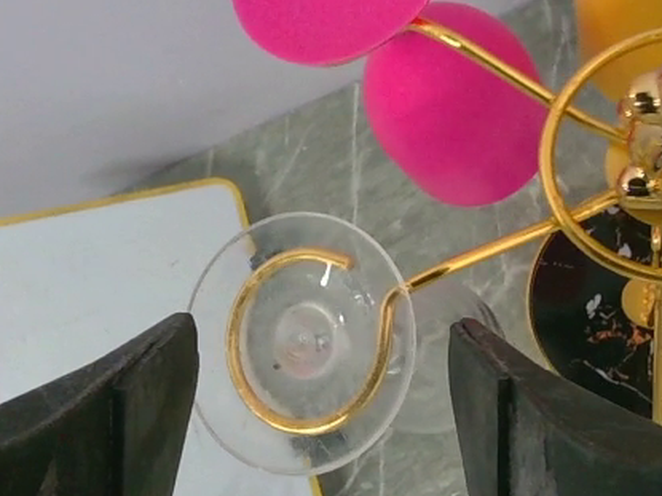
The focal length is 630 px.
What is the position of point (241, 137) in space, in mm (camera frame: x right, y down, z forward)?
(-80, -99, 570)

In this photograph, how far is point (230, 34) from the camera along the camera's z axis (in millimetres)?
445

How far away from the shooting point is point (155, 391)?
0.12 m

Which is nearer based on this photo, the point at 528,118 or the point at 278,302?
the point at 278,302

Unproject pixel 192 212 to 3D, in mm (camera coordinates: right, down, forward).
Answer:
(-113, -29, 518)

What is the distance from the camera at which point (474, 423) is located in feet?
0.39

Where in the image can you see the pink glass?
[447, 104]

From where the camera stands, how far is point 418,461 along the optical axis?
0.45m

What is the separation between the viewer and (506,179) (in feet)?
0.98

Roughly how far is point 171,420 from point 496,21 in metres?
0.22

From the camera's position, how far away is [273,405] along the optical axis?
0.17m

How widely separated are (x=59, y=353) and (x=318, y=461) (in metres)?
0.36

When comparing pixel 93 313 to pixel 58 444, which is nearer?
pixel 58 444

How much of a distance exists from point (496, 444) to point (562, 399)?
0.02 metres

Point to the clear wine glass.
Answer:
(303, 431)

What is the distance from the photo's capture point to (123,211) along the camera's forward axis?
0.51 m

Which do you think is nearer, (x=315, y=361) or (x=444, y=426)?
(x=315, y=361)

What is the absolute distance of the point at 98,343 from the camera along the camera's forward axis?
0.47 metres

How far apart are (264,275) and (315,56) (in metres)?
0.07
